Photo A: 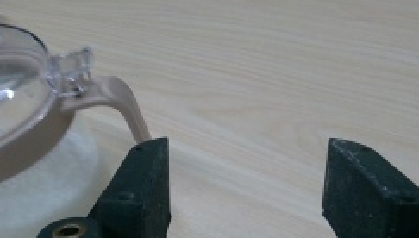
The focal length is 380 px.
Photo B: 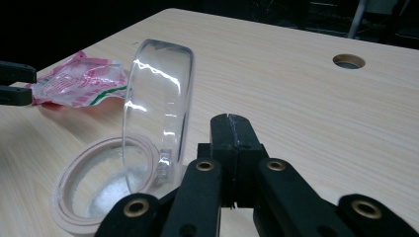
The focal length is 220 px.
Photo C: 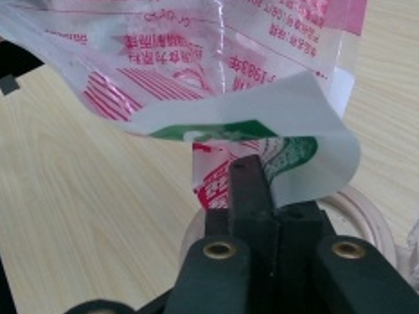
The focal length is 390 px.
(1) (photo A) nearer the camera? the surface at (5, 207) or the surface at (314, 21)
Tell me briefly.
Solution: The surface at (5, 207), by the look of it.
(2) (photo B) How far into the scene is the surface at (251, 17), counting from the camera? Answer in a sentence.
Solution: I'd estimate 160.4 cm.
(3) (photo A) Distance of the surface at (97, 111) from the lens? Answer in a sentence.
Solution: It's 29.4 cm away.
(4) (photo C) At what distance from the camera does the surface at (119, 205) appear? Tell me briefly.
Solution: Roughly 30.6 cm from the viewpoint.
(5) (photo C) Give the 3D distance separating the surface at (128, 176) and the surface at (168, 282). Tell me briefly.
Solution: ~10.9 cm
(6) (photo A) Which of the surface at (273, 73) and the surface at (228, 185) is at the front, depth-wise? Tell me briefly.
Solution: Going with the surface at (228, 185).
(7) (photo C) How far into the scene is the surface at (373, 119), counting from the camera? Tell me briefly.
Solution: 30.9 cm from the camera.
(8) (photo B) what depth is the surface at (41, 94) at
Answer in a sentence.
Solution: Its depth is about 35.0 cm.
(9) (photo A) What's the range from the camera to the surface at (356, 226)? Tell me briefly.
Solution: Depth: 8.4 cm.
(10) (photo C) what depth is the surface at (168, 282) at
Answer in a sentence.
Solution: Its depth is about 24.8 cm.
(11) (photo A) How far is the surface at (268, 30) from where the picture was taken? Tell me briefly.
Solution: Around 35.3 cm.
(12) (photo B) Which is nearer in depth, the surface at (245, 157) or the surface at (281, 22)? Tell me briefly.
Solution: Going with the surface at (245, 157).
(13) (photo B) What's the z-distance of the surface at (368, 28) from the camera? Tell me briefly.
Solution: Maybe 142.5 cm.
